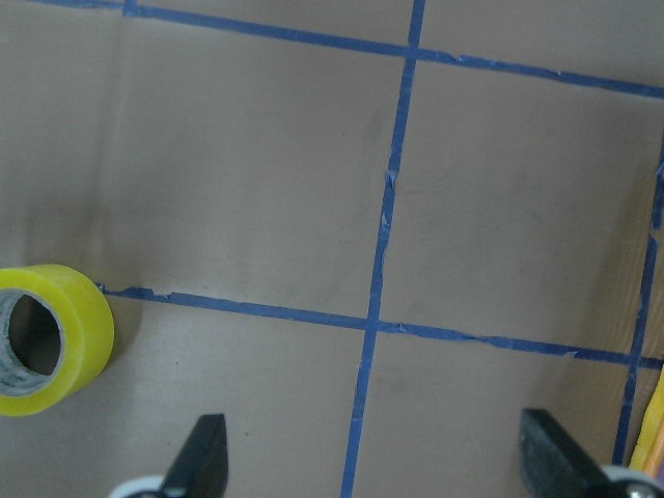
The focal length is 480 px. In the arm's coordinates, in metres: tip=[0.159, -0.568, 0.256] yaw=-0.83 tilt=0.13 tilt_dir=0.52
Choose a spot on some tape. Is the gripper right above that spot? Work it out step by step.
Tape: pixel (77, 305)
Where the gripper would land: (342, 325)
Offset right in the image ~ -0.204 m
Offset up in the image ~ 0.026 m
Image right, in the arm's axes = (cos(yaw), sin(yaw)) = (cos(-0.83), sin(-0.83)) = (0.675, -0.738)
Image up, in the arm's axes = (-sin(yaw), cos(yaw)) = (0.738, 0.675)
Move = offset right * image right + offset up * image up = -0.204 * (0.675, -0.738) + 0.026 * (0.738, 0.675) = (-0.119, 0.168) m
New position = tip + move = (0.159, -0.568) + (-0.119, 0.168) = (0.040, -0.400) m
Distance to move = sqrt((-0.119)**2 + 0.168**2) = 0.206 m
Lined up (within 0.02 m)? 0.206 >= 0.02, so no
